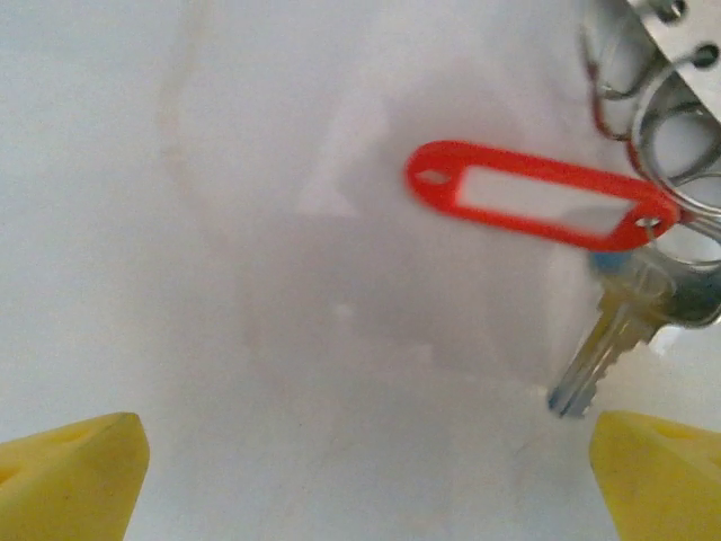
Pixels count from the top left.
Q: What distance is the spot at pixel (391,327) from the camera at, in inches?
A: I'd say 4.2 inches.
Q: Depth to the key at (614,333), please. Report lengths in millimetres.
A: I'd say 97 millimetres.
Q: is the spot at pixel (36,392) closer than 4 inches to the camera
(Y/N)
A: N
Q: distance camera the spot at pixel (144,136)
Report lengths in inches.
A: Depth: 4.0 inches.
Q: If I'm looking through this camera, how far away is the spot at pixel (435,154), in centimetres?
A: The camera is 8.8 centimetres from the spot at pixel (435,154).
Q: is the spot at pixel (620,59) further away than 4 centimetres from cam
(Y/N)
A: Y
